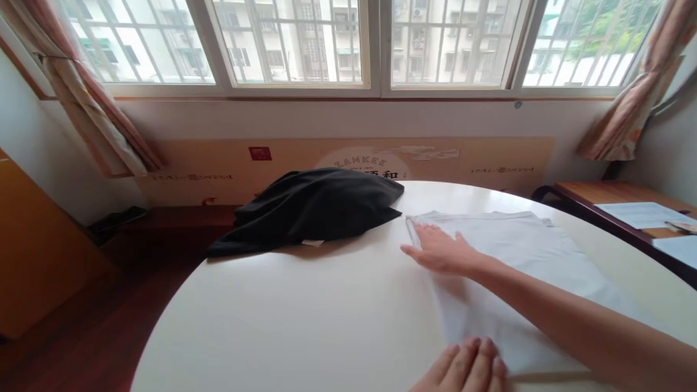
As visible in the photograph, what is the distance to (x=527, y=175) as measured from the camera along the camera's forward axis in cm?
148.7

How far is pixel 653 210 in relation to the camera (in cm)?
88.2

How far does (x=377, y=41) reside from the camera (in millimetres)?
1057

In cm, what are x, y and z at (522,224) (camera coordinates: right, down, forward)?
(36.5, 8.0, 48.0)

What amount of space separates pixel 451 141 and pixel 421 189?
0.84m

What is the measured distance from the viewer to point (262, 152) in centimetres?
142.1

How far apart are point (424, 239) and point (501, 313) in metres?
0.16

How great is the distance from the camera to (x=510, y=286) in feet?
0.89

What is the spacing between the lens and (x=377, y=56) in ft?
3.59

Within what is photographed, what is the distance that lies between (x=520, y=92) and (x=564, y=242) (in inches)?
47.91

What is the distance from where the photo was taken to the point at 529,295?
0.831ft

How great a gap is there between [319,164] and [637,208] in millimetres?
1546

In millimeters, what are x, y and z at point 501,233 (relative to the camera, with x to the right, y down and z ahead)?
(298, 99, 455)

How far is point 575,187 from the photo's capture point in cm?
116.7

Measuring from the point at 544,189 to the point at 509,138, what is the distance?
44.9 cm

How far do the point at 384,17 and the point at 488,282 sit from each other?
54.10 inches

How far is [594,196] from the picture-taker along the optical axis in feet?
3.42

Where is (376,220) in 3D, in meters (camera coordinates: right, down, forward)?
(0.063, 0.068, 0.535)
